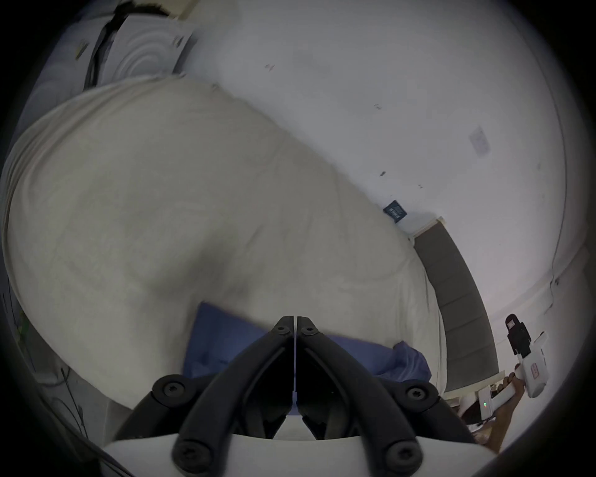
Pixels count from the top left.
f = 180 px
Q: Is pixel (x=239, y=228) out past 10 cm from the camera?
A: yes
